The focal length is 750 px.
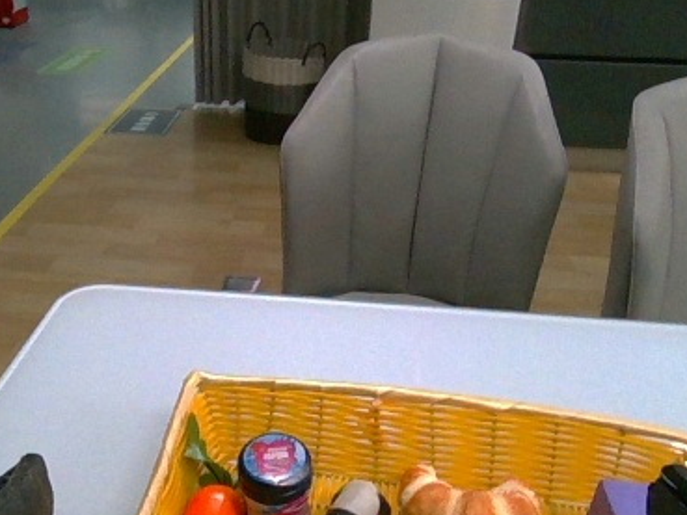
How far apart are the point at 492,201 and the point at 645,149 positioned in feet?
0.675

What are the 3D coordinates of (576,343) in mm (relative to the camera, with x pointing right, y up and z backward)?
(238, -89, -781)

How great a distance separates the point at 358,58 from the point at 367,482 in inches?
28.19

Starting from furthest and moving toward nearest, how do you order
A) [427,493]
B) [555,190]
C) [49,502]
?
[555,190] > [427,493] > [49,502]

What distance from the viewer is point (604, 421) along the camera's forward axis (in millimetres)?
557

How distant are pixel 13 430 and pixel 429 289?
70.6 centimetres

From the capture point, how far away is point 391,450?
0.556m

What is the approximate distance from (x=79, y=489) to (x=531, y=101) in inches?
30.26

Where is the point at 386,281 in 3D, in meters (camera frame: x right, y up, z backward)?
(0.066, -0.040, -1.186)

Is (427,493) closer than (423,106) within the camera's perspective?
Yes

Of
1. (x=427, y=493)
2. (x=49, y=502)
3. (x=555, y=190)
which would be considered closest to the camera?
(x=49, y=502)

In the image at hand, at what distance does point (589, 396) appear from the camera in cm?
69.3

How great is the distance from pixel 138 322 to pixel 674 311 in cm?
79.6

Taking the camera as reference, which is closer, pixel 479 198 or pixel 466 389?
pixel 466 389

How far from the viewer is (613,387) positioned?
0.712 metres

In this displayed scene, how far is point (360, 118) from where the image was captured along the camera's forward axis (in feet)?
3.583

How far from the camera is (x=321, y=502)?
53.0cm

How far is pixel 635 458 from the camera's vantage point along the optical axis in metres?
0.557

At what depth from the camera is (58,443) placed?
1.949ft

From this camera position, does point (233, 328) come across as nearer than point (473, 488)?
No

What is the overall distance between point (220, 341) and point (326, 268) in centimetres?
43.9

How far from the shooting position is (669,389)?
2.347 ft

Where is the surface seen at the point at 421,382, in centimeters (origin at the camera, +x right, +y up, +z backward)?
(7.3, -11.7, -69.8)
